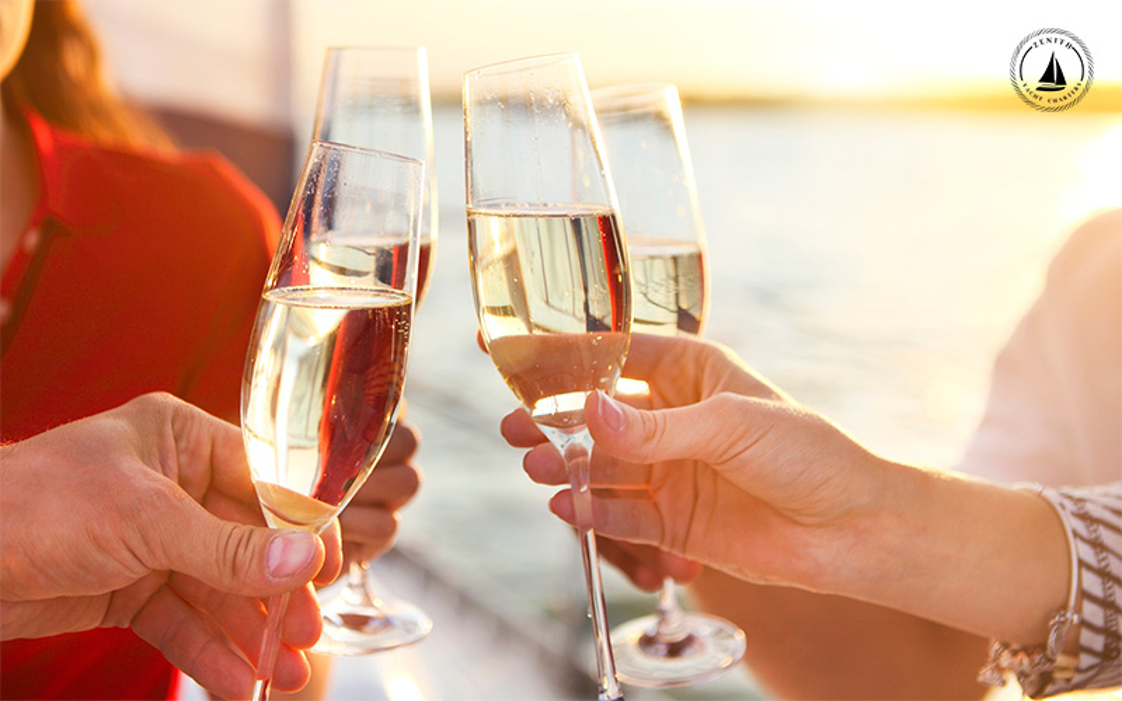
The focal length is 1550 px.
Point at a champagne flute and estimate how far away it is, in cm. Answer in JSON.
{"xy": [393, 126], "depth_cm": 57.4}
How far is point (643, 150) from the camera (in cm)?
53.5
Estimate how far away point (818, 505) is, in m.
0.480
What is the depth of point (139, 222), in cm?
71.7
